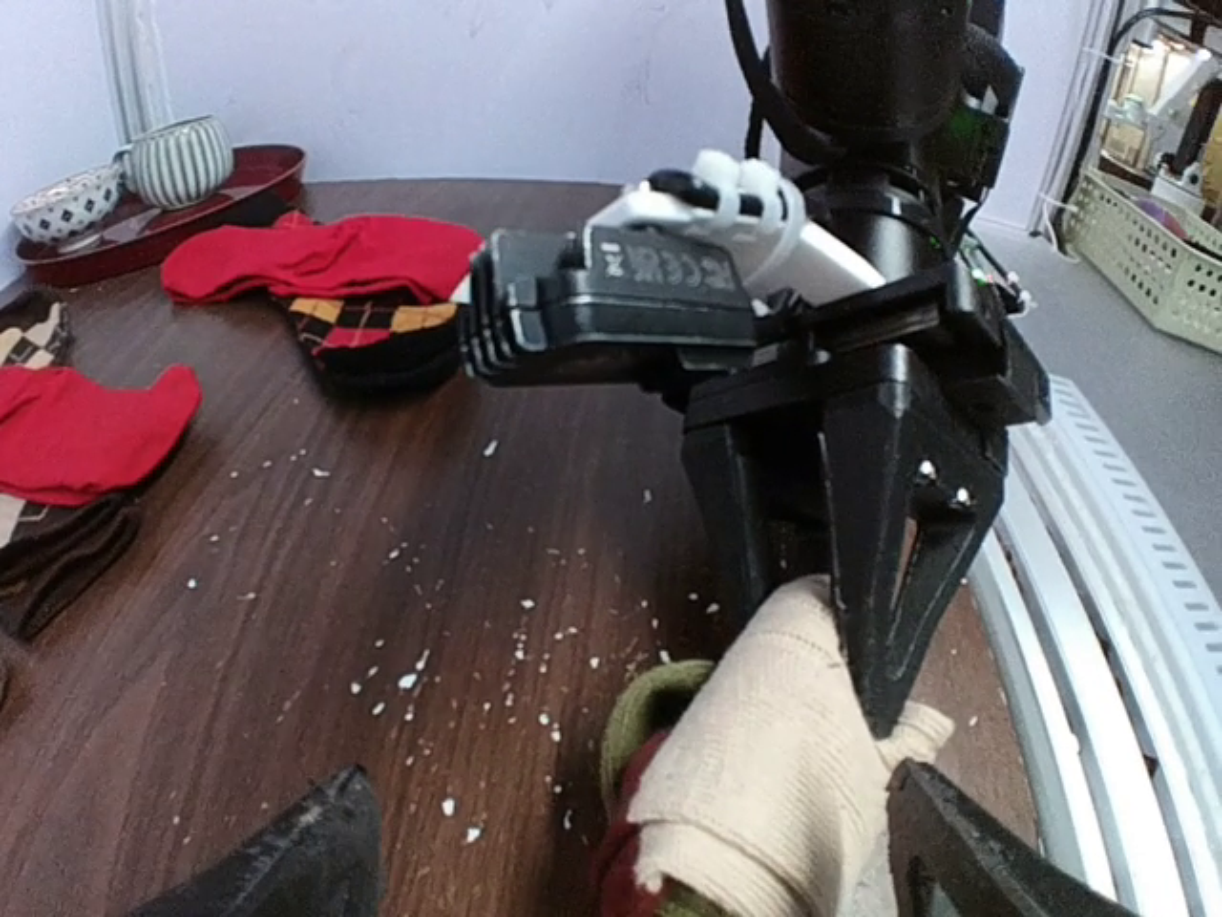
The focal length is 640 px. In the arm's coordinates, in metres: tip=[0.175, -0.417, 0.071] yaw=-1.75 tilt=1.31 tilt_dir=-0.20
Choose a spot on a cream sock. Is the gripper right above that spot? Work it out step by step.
Cream sock: at (757, 810)
Where the gripper would land: (632, 812)
Offset right in the picture ~ 0.021 m
Offset up in the picture ~ 0.000 m
Picture right, in the arm's axes = (cos(yaw), sin(yaw)) = (cos(-1.75), sin(-1.75)) = (-0.178, -0.984)
Picture up, in the arm's axes = (-sin(yaw), cos(yaw)) = (0.984, -0.178)
Move = offset right * picture right + offset up * picture up = 0.021 * (-0.178, -0.984) + 0.000 * (0.984, -0.178) = (-0.004, -0.021) m
Target = tip + move = (0.175, -0.417) + (-0.004, -0.021) = (0.171, -0.438) m
Distance to move = sqrt((-0.004)**2 + (-0.021)**2) = 0.021 m
Lined up (within 0.02 m)? 0.021 >= 0.02, so no
